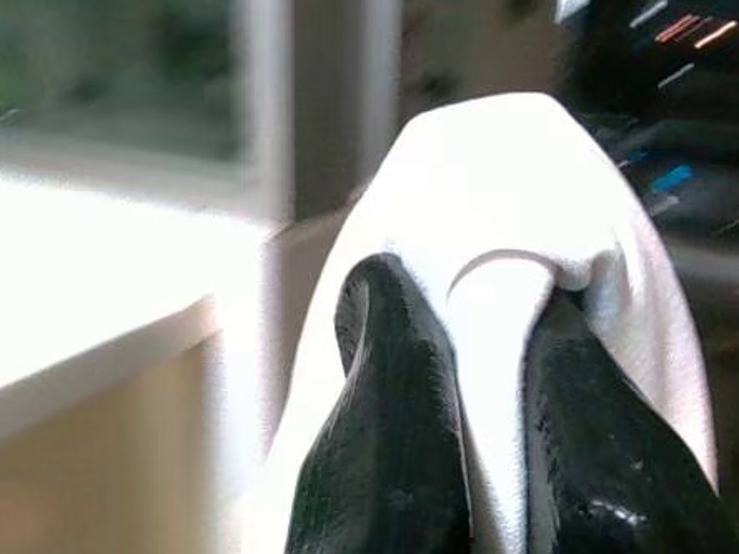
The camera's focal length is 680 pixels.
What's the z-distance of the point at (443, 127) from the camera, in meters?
Roughly 0.120 m from the viewpoint.
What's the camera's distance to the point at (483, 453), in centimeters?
6.9 cm or so.
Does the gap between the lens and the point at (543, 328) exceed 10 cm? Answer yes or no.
No
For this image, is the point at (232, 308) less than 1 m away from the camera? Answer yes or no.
Yes
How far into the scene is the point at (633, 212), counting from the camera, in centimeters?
Roughly 9.4 cm.
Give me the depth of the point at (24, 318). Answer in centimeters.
Somewhere near 52.8 cm.
